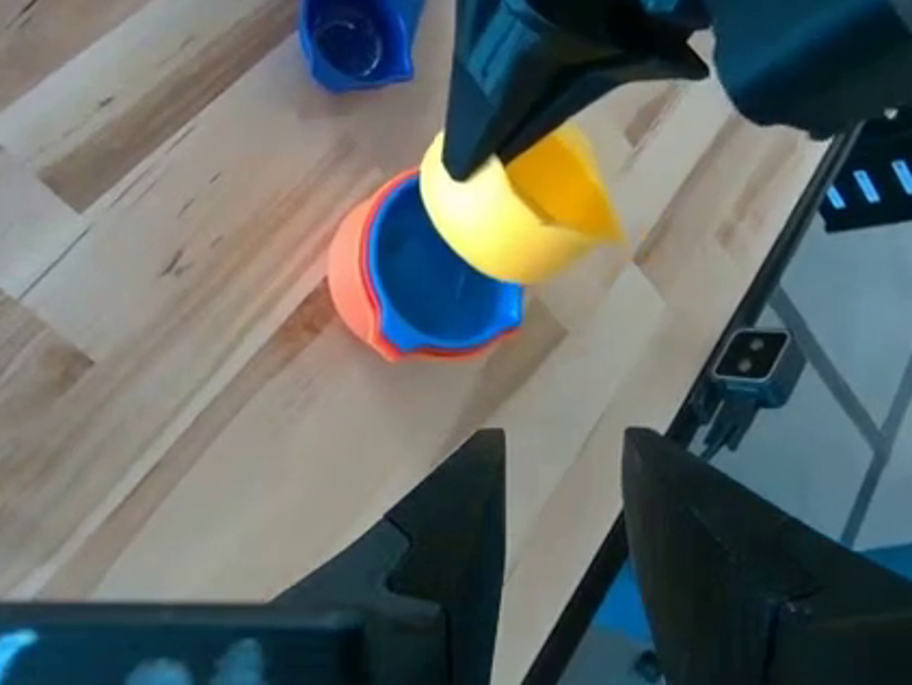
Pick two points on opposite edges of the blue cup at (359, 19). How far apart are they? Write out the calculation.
Physical span ≈ 5.7 cm
Edges: (301, 19), (418, 19)
Apparent span = 418 − 301 = 117 px
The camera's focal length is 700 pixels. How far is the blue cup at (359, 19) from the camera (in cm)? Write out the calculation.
Distance = focal length × physical span ÷ apparent span = 700 × 5.7 ÷ 117 = 34.1 cm
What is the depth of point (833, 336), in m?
2.047
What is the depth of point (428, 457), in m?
0.361
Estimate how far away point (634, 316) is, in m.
0.445
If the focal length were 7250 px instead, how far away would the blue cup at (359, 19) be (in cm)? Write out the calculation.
Distance = focal length × physical span ÷ apparent span = 7250 × 5.7 ÷ 117 = 353.2 cm
